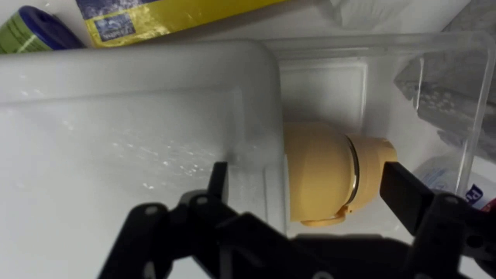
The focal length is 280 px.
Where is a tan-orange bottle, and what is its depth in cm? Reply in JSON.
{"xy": [321, 170], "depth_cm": 23.5}
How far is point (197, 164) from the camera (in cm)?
15.8
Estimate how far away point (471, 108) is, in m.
0.218
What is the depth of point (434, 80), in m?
0.261
